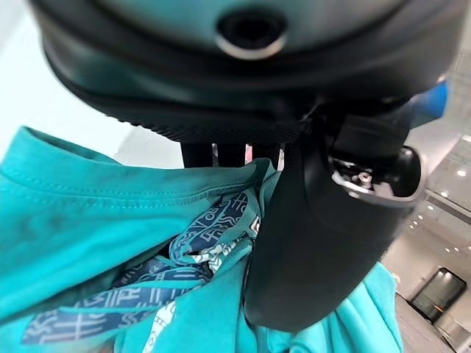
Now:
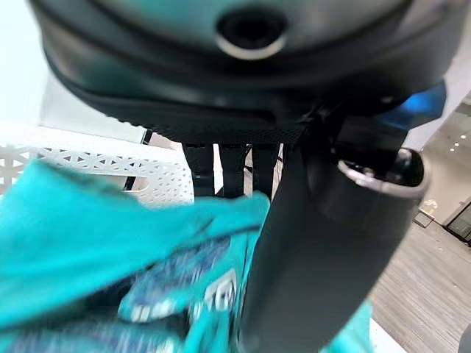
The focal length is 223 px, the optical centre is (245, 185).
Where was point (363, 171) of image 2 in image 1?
on the gripper
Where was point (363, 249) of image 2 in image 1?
on the gripper
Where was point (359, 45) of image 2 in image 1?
on the gripper
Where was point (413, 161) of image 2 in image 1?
on the gripper
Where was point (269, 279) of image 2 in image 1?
on the gripper
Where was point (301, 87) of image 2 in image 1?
on the gripper
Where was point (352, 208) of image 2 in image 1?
on the gripper
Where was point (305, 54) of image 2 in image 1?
on the gripper
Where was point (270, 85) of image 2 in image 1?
on the gripper
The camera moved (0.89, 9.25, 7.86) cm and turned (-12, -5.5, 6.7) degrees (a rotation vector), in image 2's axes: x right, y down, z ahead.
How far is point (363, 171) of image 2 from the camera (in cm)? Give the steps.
Match in image 1: it moves with the camera, so can't triangulate
Estimated depth ≈ 5.0 cm
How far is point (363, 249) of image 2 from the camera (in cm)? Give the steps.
Match in image 1: it moves with the camera, so can't triangulate
Estimated depth ≈ 5.5 cm
